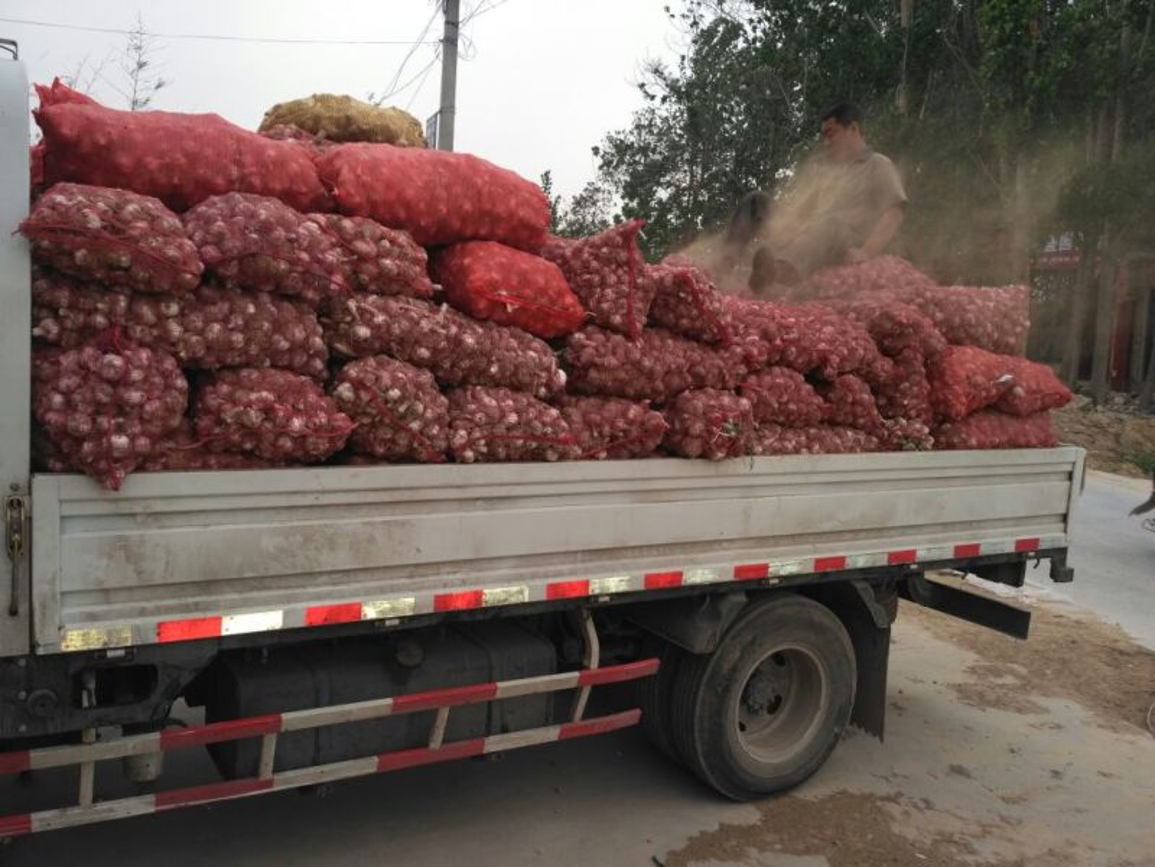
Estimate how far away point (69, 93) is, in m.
3.70
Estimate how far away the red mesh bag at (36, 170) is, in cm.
348.6
